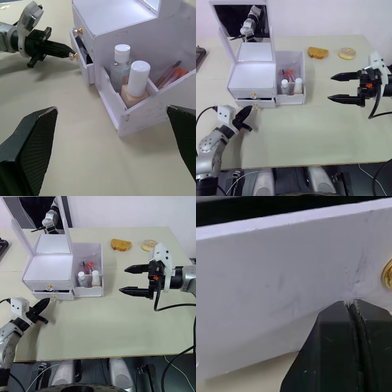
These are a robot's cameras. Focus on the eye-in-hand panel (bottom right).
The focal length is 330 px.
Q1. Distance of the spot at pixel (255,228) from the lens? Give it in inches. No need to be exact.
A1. Approximately 3 inches

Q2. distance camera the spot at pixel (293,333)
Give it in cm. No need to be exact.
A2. Approximately 10 centimeters

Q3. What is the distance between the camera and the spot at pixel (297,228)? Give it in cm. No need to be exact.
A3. Approximately 8 centimeters

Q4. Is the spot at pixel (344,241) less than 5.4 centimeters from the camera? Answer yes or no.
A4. No

